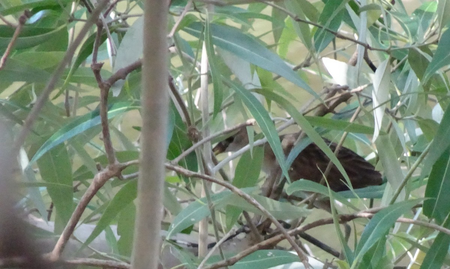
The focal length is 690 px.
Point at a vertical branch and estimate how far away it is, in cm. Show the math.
Position in the image: (205, 145)
Endpoints: (204, 255), (209, 5)
Size in pixels = √((209 − 204)² + (255 − 5)²) = 250 px
True size ≈ 24.1 cm
Depth = focal length × true size / size in pixels = 690 × 24.1 / 250 = 66.5 cm
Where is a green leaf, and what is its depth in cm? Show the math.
Position in the image: (249, 52)
Endpoints: (195, 22), (318, 96)
Size in pixels = √((318 − 195)² + (96 − 22)²) = 144 px
True size ≈ 12.5 cm
Depth = focal length × true size / size in pixels = 690 × 12.5 / 144 = 59.9 cm
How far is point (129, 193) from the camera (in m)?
0.599
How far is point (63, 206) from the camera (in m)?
0.654
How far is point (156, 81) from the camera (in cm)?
36.1
